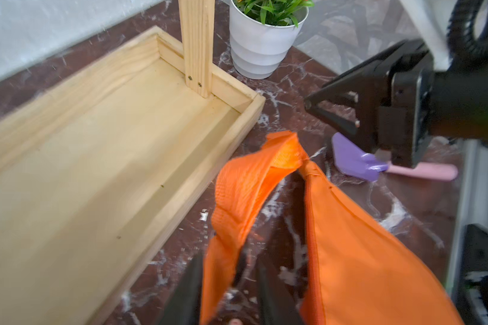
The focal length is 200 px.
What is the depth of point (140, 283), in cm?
23.4
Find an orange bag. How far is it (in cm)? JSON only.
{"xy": [351, 278], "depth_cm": 22.9}
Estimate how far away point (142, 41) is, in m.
0.337
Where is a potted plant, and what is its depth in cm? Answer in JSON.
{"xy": [269, 5], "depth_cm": 27.8}
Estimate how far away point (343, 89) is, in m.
0.170
